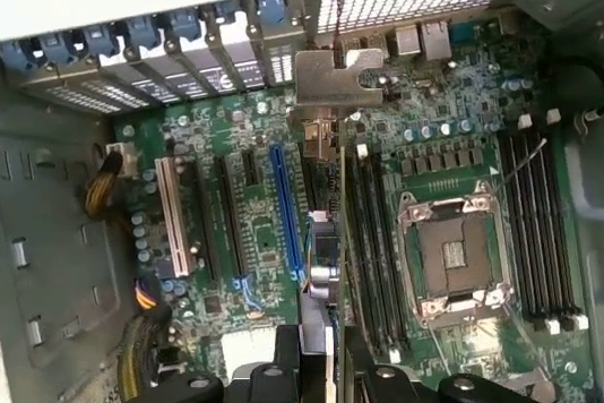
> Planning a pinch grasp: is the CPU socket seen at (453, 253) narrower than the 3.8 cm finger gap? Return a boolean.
False
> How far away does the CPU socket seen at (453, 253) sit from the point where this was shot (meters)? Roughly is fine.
Approx. 0.32 m
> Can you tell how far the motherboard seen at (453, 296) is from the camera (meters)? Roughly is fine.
Approx. 0.32 m
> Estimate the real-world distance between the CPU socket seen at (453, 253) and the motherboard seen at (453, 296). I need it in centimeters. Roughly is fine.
Approx. 3 cm
